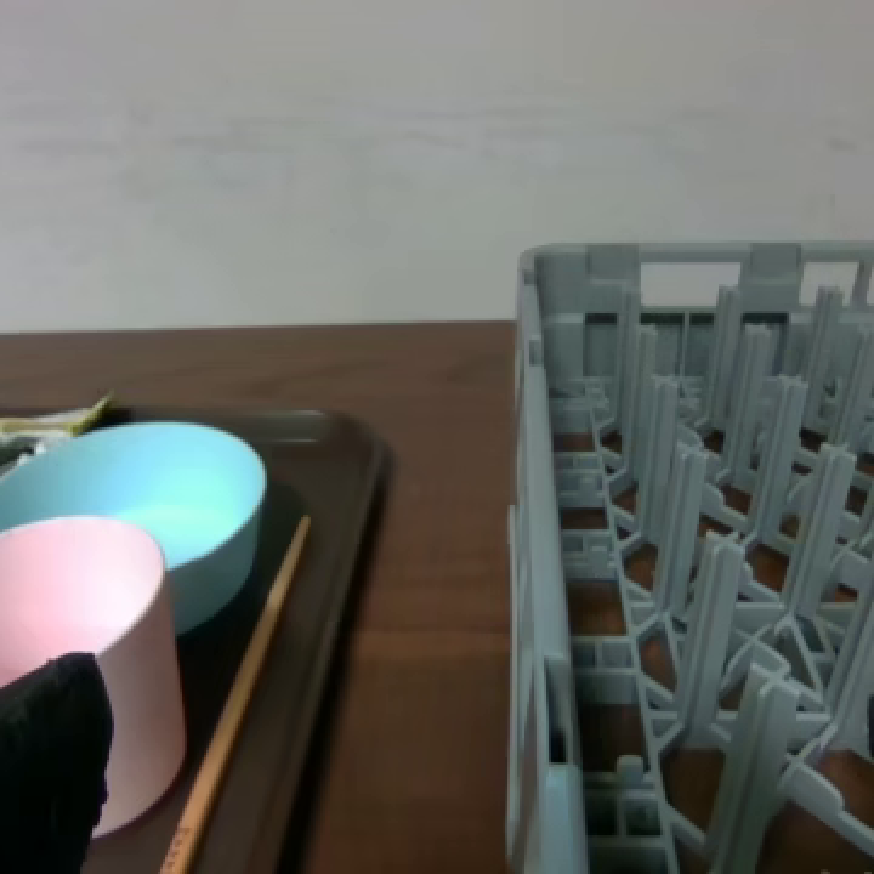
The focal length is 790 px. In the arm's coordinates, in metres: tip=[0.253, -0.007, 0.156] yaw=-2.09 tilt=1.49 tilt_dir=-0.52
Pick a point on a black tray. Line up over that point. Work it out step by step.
Black tray: at (326, 457)
Spot straight below the gripper: below the image
Gap right in the image ≈ -0.095 m
Gap up in the image ≈ 0.320 m
Image right, in the arm's axes = (cos(yaw), sin(yaw)) = (cos(-2.09), sin(-2.09)) = (-0.496, -0.868)
Image up, in the arm's axes = (-sin(yaw), cos(yaw)) = (0.868, -0.496)
Move = gap right * image right + gap up * image up = -0.095 * (-0.496, -0.868) + 0.320 * (0.868, -0.496) = (0.325, -0.076) m
Goal = tip + move = (0.253, -0.007) + (0.325, -0.076) = (0.578, -0.083) m
Distance to move = sqrt(0.325^2 + (-0.076)^2) = 0.334 m
Lined up before the move (within 0.02 m)? 0.334 >= 0.02, so no
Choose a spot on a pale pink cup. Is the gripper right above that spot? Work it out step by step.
Pale pink cup: at (44, 593)
Spot straight below the gripper: below the image
Gap right in the image ≈ -0.152 m
Gap up in the image ≈ 0.140 m
Image right, in the arm's axes = (cos(yaw), sin(yaw)) = (cos(-2.09), sin(-2.09)) = (-0.496, -0.868)
Image up, in the arm's axes = (-sin(yaw), cos(yaw)) = (0.868, -0.496)
Move = gap right * image right + gap up * image up = -0.152 * (-0.496, -0.868) + 0.140 * (0.868, -0.496) = (0.197, 0.062) m
Goal = tip + move = (0.253, -0.007) + (0.197, 0.062) = (0.450, 0.055) m
Distance to move = sqrt(0.197^2 + 0.062^2) = 0.207 m
Lined up (within 0.02 m)? 0.207 >= 0.02, so no
